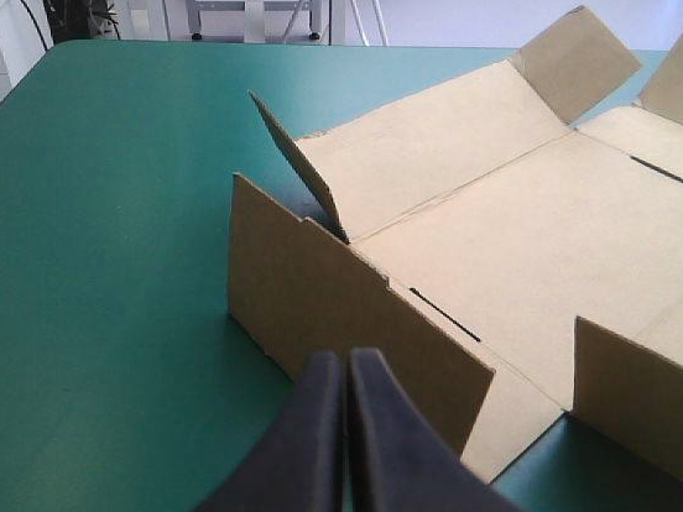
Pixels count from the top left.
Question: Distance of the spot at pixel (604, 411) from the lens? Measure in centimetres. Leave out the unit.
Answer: 31.9

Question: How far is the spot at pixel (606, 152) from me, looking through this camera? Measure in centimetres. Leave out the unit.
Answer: 56.2

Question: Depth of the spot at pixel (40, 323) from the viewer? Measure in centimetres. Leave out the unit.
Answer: 38.0

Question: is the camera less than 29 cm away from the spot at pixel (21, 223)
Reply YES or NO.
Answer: NO

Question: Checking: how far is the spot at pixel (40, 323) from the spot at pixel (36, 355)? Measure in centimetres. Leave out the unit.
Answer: 2.7

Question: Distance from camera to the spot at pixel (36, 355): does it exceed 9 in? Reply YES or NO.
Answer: YES

